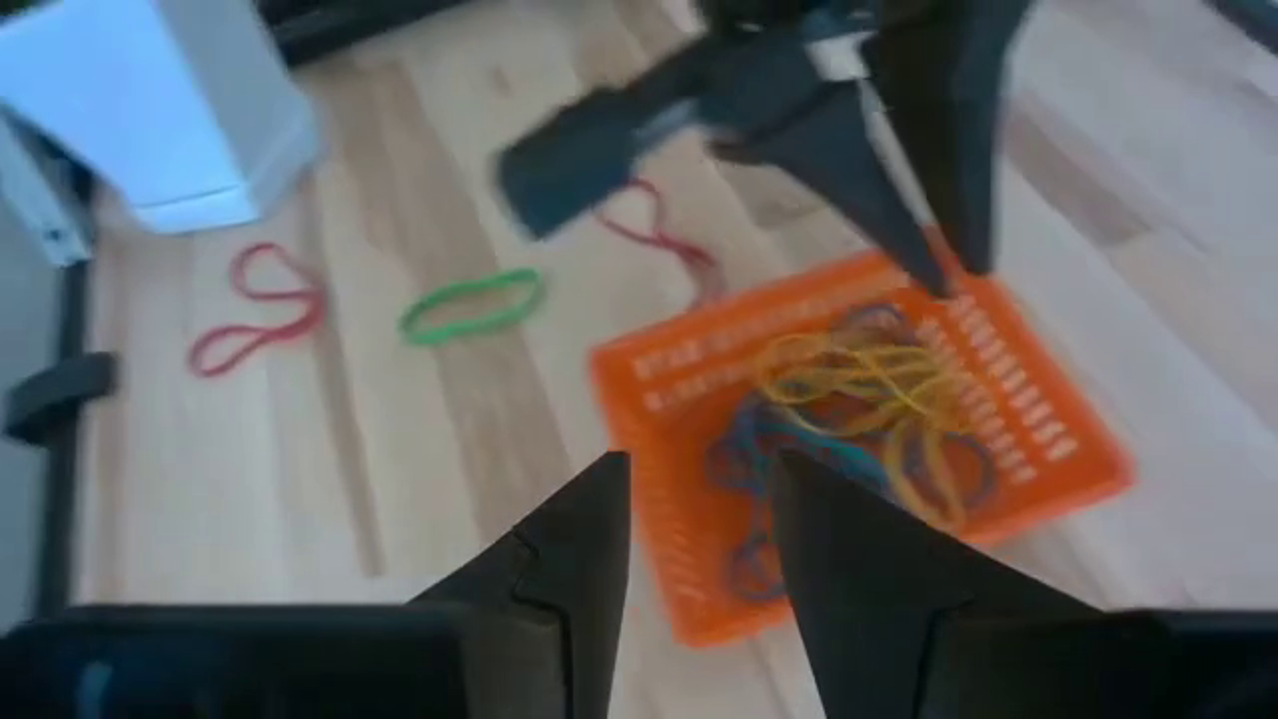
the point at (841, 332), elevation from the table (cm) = 2.0
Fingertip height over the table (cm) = 16.4
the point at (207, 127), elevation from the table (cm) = 6.3
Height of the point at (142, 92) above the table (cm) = 9.0
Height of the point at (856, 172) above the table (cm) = 14.4
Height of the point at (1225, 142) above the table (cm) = 0.0
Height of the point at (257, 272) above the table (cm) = 0.0
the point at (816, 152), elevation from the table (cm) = 15.4
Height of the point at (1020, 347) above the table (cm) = 5.4
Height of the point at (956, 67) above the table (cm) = 16.2
